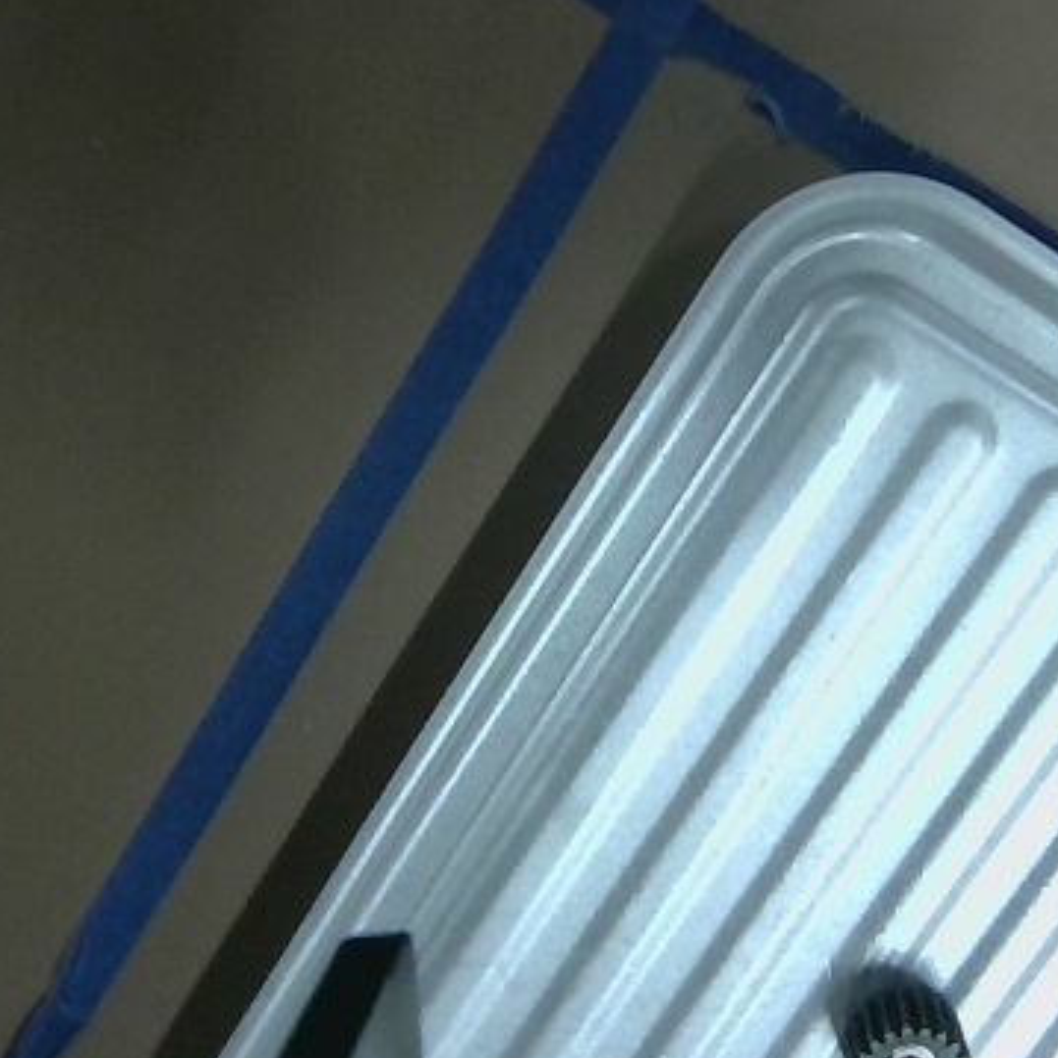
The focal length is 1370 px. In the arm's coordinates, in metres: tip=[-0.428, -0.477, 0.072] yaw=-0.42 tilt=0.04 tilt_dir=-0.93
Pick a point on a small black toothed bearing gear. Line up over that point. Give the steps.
Small black toothed bearing gear: at (903, 1041)
Where the gripper would land: (779, 751)
Offset right in the picture: about 0.019 m
Offset up in the picture: about -0.048 m
Picture right, in the arm's axes = (cos(yaw), sin(yaw)) = (cos(-0.42), sin(-0.42)) = (0.913, -0.408)
Picture up, in the arm's axes = (-sin(yaw), cos(yaw)) = (0.408, 0.913)
Move = offset right * picture right + offset up * picture up = 0.019 * (0.913, -0.408) + (-0.048) * (0.408, 0.913) = (-0.002, -0.052) m
New position = tip + move = (-0.428, -0.477) + (-0.002, -0.052) = (-0.430, -0.529) m
Distance to move = sqrt((-0.002)^2 + (-0.052)^2) = 0.052 m
Lined up already (within 0.02 m)? 0.052 >= 0.02, so no
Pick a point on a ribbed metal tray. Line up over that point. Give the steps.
Ribbed metal tray: at (956, 635)
Where the gripper would land: (779, 751)
Offset right in the picture: about 0.030 m
Offset up in the picture: about 0.020 m
Picture right, in the arm's axes = (cos(yaw), sin(yaw)) = (cos(-0.42), sin(-0.42)) = (0.913, -0.408)
Picture up, in the arm's axes = (-sin(yaw), cos(yaw)) = (0.408, 0.913)
Move = offset right * picture right + offset up * picture up = 0.030 * (0.913, -0.408) + 0.020 * (0.408, 0.913) = (0.036, 0.006) m
New position = tip + move = (-0.428, -0.477) + (0.036, 0.006) = (-0.392, -0.471) m
Distance to move = sqrt(0.036^2 + 0.006^2) = 0.036 m
Lined up already (within 0.02 m)? 0.036 >= 0.02, so no
